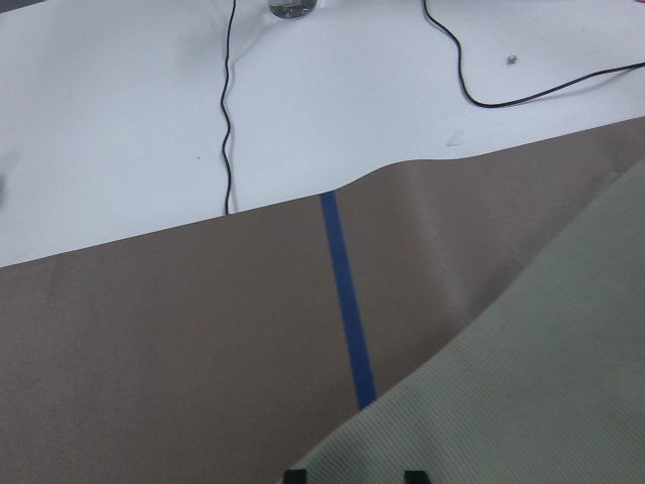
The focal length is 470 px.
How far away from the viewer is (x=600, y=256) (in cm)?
25.7

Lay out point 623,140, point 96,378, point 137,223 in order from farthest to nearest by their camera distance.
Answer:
point 137,223
point 623,140
point 96,378

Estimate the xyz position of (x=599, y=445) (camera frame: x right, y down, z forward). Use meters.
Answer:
(0.121, 0.088, 0.205)

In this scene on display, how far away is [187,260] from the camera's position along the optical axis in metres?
0.305

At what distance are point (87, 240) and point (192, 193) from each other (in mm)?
114

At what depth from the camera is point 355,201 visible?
0.307m

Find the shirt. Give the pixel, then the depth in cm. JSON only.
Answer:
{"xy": [524, 403], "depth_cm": 21.7}

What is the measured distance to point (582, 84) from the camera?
0.483m

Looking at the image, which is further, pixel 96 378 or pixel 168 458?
pixel 96 378

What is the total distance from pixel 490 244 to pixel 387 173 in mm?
81

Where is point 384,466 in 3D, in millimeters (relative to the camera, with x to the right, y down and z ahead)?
(25, 91, 192)

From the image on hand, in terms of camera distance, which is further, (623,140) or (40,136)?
(40,136)

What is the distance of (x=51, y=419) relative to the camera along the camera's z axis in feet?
0.851

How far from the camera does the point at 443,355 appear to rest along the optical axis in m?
0.228

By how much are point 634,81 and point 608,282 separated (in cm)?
33.5

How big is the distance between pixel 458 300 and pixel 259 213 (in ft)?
0.464

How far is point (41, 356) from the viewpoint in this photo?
284 millimetres

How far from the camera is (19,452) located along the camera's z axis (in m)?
0.252
